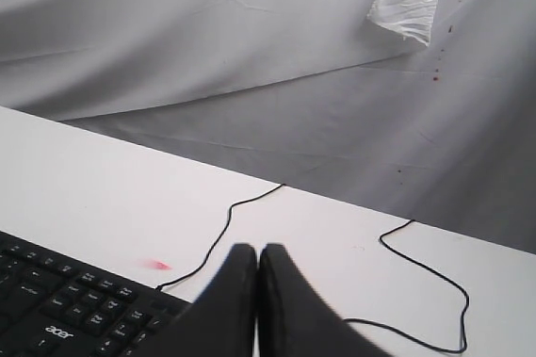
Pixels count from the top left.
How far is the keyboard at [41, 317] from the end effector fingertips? 30.5 cm.
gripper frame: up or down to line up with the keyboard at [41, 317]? Down.
